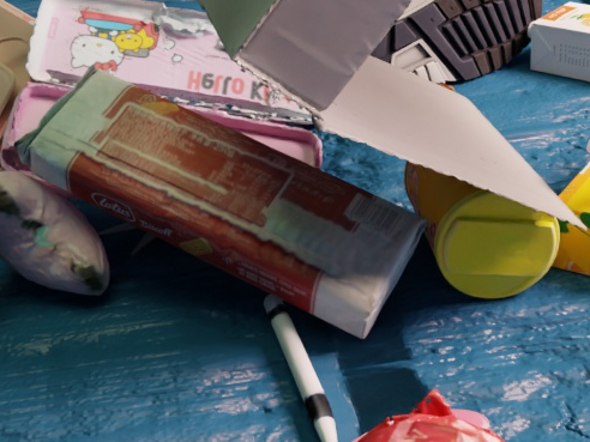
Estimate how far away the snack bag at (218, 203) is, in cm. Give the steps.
Edge pixels: (51, 107), (397, 281)
Actual size: about 22.0 cm
Apparent size = sqrt((397 - 51)^2 + (281 - 107)^2) = 387 px
Focal length: about 1100 px
Depth = focal length * actual size / apparent size = 1100 * 22.0 / 387 = 62.5 cm
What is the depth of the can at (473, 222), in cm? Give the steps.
Edge pixels: (404, 186), (559, 247)
Actual size: about 9.6 cm
Apparent size = sqrt((559 - 404)^2 + (247 - 186)^2) = 167 px
Depth = focal length * actual size / apparent size = 1100 * 9.6 / 167 = 63.2 cm
